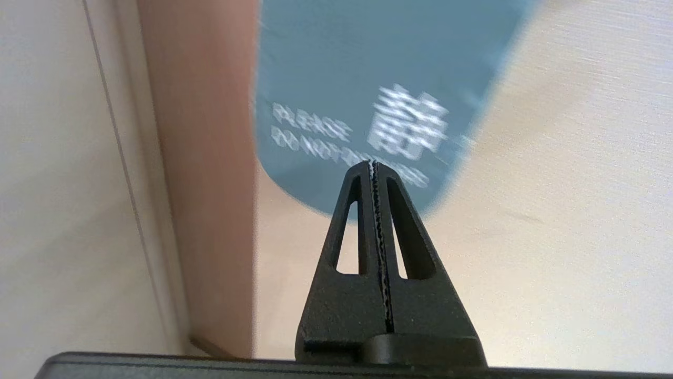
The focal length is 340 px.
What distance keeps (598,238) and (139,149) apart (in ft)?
1.842

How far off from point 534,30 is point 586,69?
32mm

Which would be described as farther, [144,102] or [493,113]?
[144,102]

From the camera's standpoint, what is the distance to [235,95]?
50.5 centimetres

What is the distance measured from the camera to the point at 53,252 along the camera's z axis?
44.0 cm

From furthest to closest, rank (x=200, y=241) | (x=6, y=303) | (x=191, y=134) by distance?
(x=200, y=241), (x=191, y=134), (x=6, y=303)

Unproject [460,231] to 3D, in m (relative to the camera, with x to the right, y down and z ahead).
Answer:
(0.083, 0.028, 0.230)

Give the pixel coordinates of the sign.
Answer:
[342, 68]

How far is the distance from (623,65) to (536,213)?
3.53 inches

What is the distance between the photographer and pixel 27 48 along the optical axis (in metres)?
0.340

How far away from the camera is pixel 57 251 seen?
44.4cm

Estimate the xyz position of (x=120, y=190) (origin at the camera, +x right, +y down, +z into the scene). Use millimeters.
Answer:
(-328, 0, 502)

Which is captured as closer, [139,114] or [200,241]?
[139,114]

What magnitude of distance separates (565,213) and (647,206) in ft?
0.124

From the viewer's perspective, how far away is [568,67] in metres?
0.165

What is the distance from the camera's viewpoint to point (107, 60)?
0.417 metres

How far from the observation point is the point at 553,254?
21.6 cm

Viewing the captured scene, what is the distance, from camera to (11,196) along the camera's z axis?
0.377 m
